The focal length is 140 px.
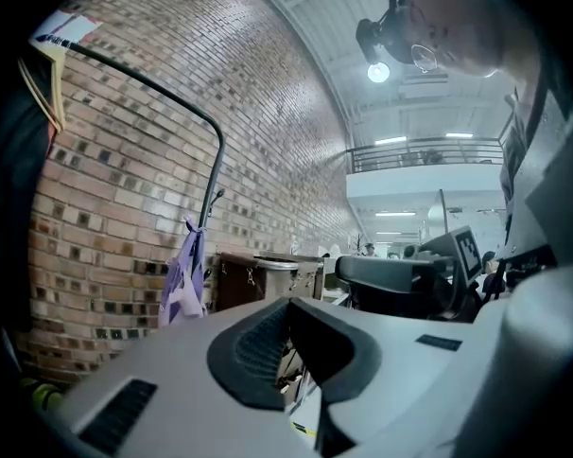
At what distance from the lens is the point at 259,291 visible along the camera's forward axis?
0.493 meters

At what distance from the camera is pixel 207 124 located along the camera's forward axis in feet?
2.014

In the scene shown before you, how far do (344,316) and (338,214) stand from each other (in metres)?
2.844

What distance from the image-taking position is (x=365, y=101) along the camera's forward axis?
3.324 meters

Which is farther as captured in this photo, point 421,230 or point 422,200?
point 421,230

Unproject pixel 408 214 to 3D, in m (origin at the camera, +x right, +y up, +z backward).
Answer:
(3.858, 0.455, -3.695)

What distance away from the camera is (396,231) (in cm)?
484.5

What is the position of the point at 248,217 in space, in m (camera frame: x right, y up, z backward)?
(-0.243, 0.075, -0.887)

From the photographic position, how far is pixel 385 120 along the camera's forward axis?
3.531 meters

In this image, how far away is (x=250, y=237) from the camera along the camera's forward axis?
904 mm

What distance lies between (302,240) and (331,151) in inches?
76.60

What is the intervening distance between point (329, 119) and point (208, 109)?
2801mm

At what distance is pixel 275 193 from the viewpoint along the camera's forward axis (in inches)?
43.76

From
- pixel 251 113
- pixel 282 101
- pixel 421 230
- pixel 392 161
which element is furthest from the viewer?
pixel 421 230

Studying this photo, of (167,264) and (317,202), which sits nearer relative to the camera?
(167,264)

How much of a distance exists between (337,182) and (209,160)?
248.8 centimetres

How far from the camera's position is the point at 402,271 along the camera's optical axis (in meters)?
0.110

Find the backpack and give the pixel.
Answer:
(183, 283)
